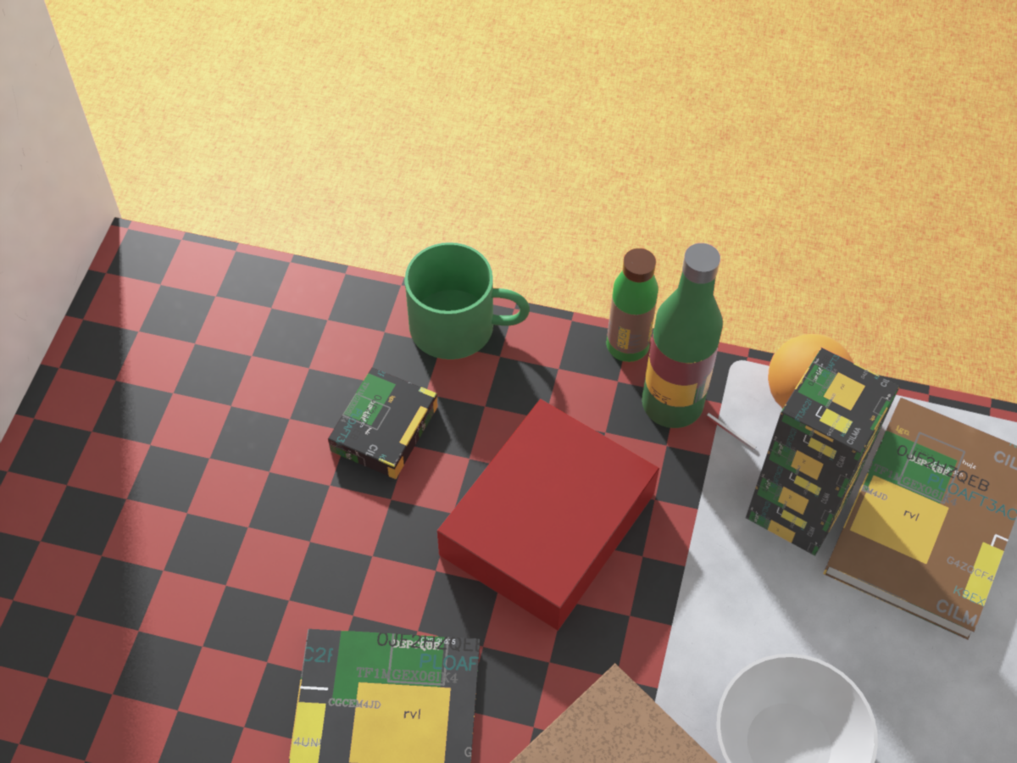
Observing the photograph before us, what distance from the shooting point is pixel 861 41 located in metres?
2.585

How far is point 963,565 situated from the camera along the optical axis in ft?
4.123

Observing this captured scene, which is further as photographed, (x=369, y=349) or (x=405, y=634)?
(x=369, y=349)

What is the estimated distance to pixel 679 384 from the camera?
128.6 cm

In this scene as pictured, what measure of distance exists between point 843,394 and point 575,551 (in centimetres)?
26.7

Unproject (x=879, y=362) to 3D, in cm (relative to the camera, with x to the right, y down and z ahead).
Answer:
(58.2, -3.0, 221.3)

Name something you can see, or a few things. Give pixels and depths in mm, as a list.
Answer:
- bottle [633,306]: 1312 mm
- box [819,449]: 1147 mm

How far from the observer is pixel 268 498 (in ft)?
4.295

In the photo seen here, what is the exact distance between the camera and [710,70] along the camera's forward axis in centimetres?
254.4

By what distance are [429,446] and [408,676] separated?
0.233 metres

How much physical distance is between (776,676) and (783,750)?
0.061m

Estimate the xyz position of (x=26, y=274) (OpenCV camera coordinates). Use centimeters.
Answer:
(-45.1, -10.0, 131.9)

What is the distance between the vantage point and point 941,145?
96.60 inches

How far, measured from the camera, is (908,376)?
2.200 metres

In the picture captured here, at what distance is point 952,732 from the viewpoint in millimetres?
1195

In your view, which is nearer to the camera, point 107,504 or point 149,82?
point 107,504

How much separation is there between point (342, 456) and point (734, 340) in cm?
104.7

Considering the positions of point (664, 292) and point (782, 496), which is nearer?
point (782, 496)
